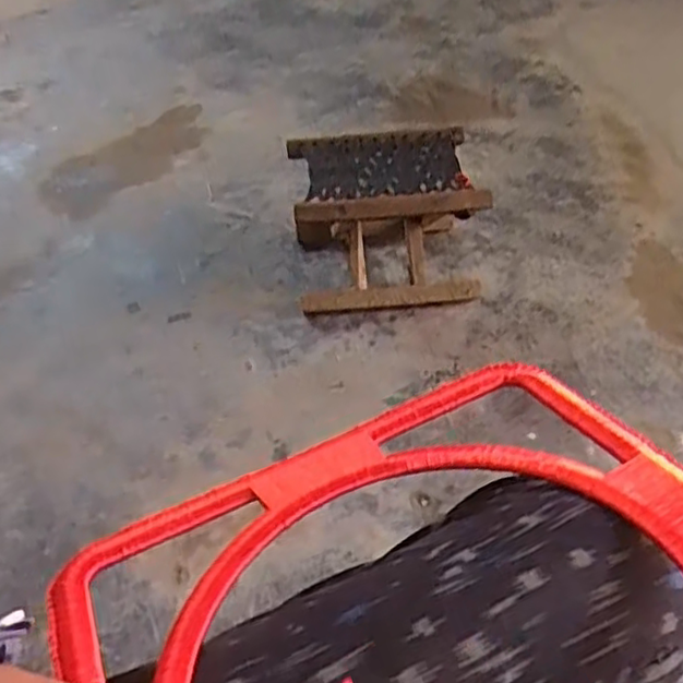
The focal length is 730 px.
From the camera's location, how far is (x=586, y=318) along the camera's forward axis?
42.94 inches

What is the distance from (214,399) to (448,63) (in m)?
1.255

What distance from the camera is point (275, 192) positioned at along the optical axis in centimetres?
137.1

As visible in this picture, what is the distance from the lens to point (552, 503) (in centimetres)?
38.9

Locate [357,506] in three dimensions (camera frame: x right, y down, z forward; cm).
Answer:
(1.9, 20.1, 88.4)

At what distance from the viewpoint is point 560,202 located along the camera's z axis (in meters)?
1.318

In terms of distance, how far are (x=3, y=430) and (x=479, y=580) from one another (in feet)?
2.798

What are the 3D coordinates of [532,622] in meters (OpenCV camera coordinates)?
(0.091, 0.133, 0.344)

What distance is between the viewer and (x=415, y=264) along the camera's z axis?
1160 mm

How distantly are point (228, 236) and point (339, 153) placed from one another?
0.292 meters

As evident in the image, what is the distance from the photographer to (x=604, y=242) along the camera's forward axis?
4.058 ft

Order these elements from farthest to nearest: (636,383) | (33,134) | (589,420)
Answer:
(33,134) > (636,383) > (589,420)

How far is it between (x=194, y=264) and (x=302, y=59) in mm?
785

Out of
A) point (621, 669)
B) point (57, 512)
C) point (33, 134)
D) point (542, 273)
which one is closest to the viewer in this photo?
point (621, 669)

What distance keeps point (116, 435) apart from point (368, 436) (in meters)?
0.624

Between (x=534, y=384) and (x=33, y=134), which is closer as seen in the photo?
(x=534, y=384)

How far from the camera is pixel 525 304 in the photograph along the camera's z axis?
112.0 centimetres

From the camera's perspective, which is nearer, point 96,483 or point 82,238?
point 96,483

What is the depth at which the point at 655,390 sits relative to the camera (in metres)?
1.002

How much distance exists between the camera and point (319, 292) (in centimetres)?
114.3

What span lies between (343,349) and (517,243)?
15.26 inches

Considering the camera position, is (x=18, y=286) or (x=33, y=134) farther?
(x=33, y=134)

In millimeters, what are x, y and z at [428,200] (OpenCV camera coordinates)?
(121, -197, 1012)
